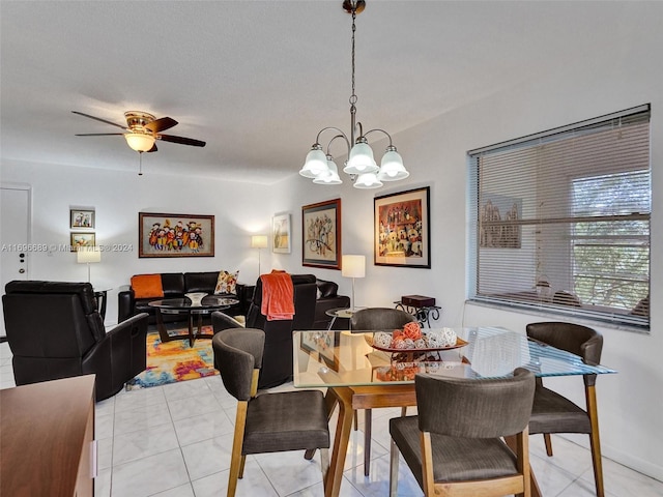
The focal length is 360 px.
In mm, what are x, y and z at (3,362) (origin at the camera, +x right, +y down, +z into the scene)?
(-3611, 1261, 3910)

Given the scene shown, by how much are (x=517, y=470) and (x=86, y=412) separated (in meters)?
1.53

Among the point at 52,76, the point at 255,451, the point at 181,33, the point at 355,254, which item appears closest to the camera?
the point at 255,451

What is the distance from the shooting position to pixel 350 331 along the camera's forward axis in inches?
98.3

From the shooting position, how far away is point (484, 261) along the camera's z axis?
10.3 ft

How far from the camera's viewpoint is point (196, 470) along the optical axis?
6.75 feet

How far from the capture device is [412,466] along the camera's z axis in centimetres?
142

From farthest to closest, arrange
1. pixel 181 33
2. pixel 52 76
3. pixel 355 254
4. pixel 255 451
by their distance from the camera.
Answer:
pixel 355 254 > pixel 52 76 > pixel 181 33 > pixel 255 451

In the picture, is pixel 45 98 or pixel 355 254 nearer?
pixel 45 98

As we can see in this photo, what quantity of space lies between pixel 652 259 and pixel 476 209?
1.32 meters

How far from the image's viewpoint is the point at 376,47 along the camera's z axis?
225 centimetres

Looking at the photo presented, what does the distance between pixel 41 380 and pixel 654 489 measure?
4.05 meters

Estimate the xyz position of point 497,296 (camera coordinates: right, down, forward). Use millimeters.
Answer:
(1418, 411, 3027)

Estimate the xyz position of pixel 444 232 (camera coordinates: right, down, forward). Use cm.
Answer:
(108, -15, 338)

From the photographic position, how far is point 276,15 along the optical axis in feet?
6.35

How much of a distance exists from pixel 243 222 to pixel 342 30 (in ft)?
17.0

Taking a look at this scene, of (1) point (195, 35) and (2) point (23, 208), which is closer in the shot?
(1) point (195, 35)

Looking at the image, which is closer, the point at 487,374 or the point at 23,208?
the point at 487,374

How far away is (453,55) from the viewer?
2350mm

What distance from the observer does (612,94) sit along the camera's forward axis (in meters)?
2.22

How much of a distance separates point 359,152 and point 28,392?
1.67 metres

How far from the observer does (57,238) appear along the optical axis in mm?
5332

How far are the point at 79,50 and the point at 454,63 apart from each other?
247 centimetres
